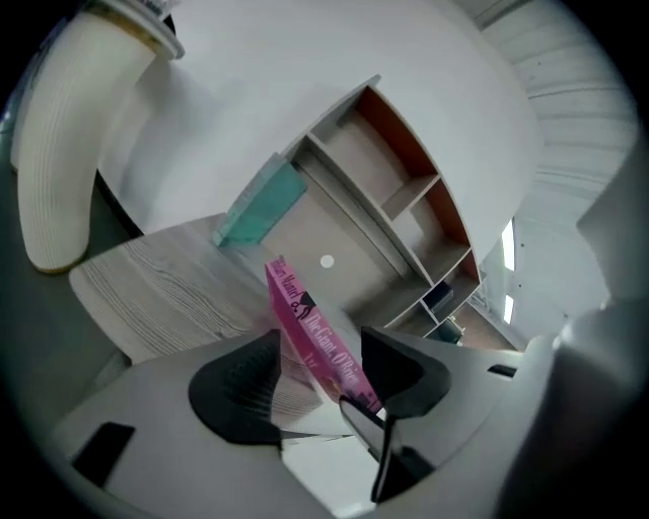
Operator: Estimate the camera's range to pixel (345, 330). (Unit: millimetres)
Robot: 506 millimetres
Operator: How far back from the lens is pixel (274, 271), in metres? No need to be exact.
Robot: 0.21 metres
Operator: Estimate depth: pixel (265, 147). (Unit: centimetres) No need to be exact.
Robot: 39 centimetres
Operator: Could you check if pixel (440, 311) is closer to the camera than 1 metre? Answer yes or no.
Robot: yes
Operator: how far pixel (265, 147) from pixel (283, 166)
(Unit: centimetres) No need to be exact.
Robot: 21 centimetres
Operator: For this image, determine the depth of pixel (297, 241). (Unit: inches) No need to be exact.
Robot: 20 inches
